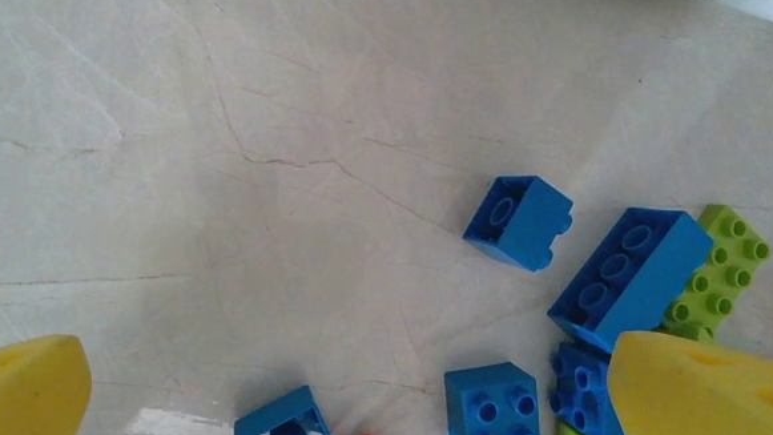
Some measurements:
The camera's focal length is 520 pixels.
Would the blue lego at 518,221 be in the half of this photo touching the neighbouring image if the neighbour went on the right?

yes

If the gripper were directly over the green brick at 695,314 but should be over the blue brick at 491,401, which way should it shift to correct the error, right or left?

left

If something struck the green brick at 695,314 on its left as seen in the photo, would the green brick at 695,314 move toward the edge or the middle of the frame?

the edge

